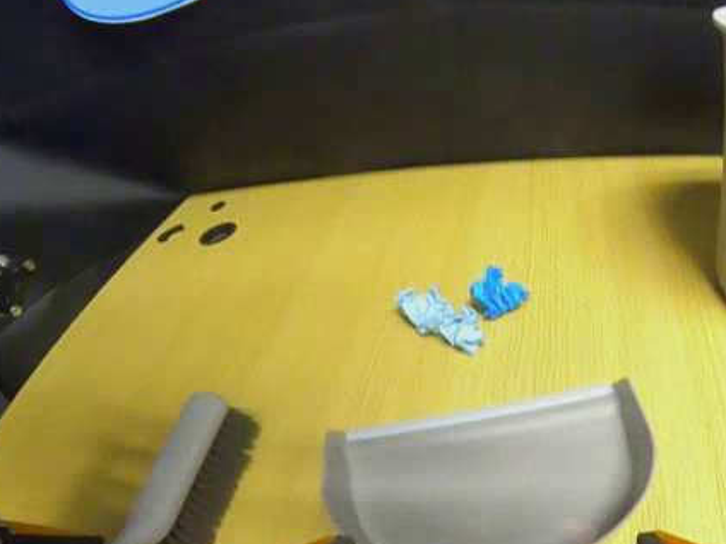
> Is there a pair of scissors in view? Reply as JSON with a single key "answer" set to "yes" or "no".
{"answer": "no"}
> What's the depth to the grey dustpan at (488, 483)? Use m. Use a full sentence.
In camera coordinates, the grey dustpan at (488, 483) has a depth of 0.307 meters.
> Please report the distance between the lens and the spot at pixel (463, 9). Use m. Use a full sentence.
The z-distance from the camera to the spot at pixel (463, 9) is 0.514 meters.
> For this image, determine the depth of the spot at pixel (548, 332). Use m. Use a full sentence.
The estimated depth of the spot at pixel (548, 332) from the camera is 0.413 meters.
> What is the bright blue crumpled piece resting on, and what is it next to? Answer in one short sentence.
It is on the yellow wooden table, next to the pale blue crumpled pieces.
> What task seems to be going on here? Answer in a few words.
sweeping up crumpled scraps
